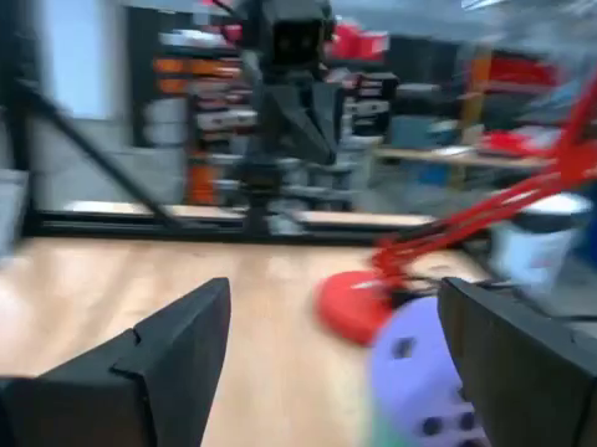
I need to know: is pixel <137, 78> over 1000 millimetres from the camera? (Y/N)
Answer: Y
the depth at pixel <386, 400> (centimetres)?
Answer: Pixel <386, 400> is at a depth of 26.3 centimetres.
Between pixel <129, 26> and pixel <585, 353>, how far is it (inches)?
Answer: Pixel <129, 26> lies at a distance from pixel <585, 353> of about 152.4 inches.
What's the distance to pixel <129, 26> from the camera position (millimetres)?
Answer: Relative to the camera, pixel <129, 26> sits at a depth of 3268 millimetres.
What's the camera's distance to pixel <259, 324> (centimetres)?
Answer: Looking through the camera, pixel <259, 324> is about 46.5 centimetres away.
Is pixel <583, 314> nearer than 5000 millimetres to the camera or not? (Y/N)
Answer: Y
